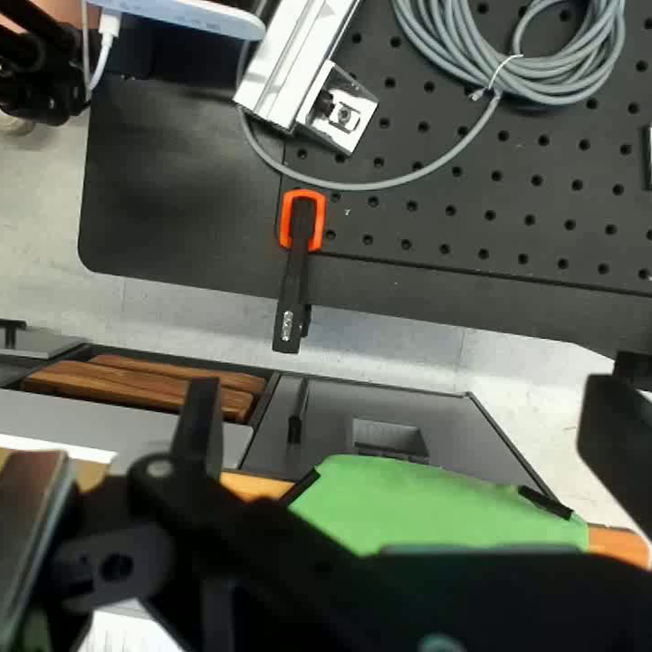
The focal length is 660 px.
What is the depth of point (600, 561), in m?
0.088
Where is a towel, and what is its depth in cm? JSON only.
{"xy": [429, 507], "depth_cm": 59.8}
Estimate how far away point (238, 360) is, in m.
1.214
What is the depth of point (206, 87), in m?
0.460
